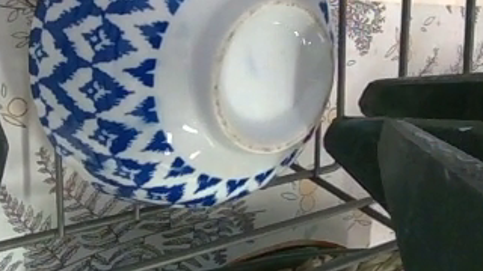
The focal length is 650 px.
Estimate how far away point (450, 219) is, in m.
0.11
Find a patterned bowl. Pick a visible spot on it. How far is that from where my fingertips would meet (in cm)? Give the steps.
Where the fingertips would meet: pixel (185, 133), depth: about 14.9 cm
Patterned bowl: pixel (180, 44), depth: about 19.0 cm
Forward = object depth - fingertip depth = 19.0 - 14.9 = 4.1 cm
Right of the fingertips: about -0.2 cm
Down from the fingertips: about -2.1 cm
Distance = sqrt(forward^2 + right^2 + down^2) = sqrt(4.1^2 + (-0.2)^2 + (-2.1)^2) = 4.6 cm
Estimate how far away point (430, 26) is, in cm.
36.0
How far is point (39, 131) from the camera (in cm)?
24.6
